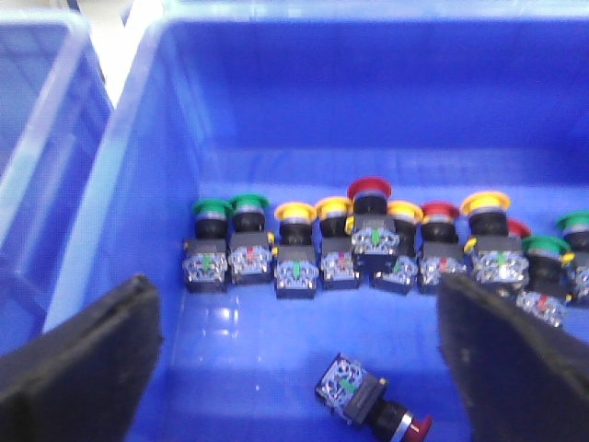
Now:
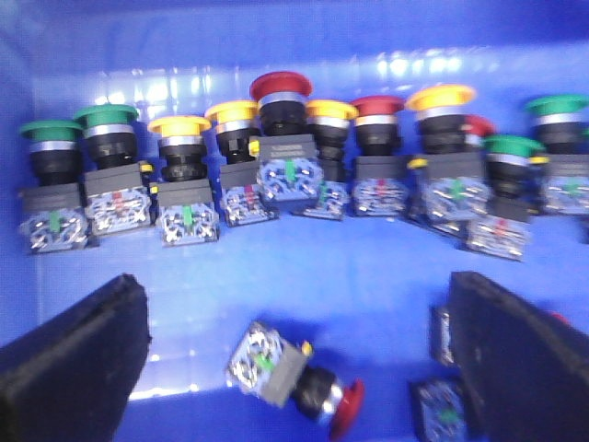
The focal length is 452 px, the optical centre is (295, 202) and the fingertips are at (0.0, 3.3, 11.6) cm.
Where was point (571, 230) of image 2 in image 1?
out of view
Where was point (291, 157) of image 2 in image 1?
[377, 227]
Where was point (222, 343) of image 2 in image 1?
[311, 378]
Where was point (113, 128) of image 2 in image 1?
[252, 208]
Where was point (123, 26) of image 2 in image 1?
[263, 157]
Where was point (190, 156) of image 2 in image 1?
[301, 230]
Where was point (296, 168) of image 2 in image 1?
[380, 235]
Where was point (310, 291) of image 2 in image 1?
[384, 346]
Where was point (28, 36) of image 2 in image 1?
[204, 157]
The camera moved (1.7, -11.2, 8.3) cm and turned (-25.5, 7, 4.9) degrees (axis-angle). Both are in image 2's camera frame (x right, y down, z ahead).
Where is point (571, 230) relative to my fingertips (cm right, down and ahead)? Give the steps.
Same point in image 1: out of view, so can't triangulate
Depth ≈ 30.9 cm
Right of the camera ≈ 18.6 cm
Down from the camera ≈ 1.9 cm
Offset = (right, down, depth) - fingertips = (18.6, 1.9, 30.9) - (0.0, 3.3, 11.6) = (18.6, -1.4, 19.3) cm
If I closed now, would that point be between the fingertips? no
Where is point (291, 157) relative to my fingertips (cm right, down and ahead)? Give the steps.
Same point in image 1: (377, 227)
Lens distortion: small
With the camera's turn undone = (377, 227) rotated by (25.5, -7, -4.9) degrees = (317, 12)
Parallax in y = 12 - 157 = -145 px
Pixels from centre = 12 - 202 = -190 px
Depth = (focal length * move down - pixels from centre * move ahead) / parallax = (452 * (-11.2) - (-190) * 8.3) / (-145) = (-5062.4 - (-1577)) / (-145) = -3485.4 / (-145) = 24.0 cm
Right of the camera = (x - centre x) * depth / focal length = (291 - 295) * 24.0 / 452 = -0.2 cm
Down from the camera = (y - centre y) * depth / focal length = (157 - 202) * 24.0 / 452 = -2.4 cm
Offset = (right, down, depth) - fingertips = (-0.2, -2.4, 24.0) - (0.0, 3.3, 11.6) = (-0.2, -5.7, 12.4) cm
If I closed now, would that point be between the fingertips? no
